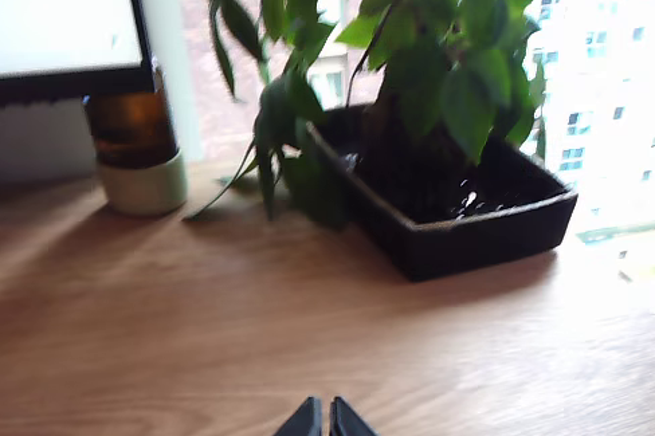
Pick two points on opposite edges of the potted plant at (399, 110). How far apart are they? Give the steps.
True size ≈ 21.2 cm
Edge pixels: (254, 128), (542, 94)
Size in pixels = sqrt((542 - 254)^2 + (128 - 94)^2) = 290 px
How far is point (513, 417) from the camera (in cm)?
27.7
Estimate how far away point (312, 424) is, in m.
0.115
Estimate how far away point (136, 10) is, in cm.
35.3
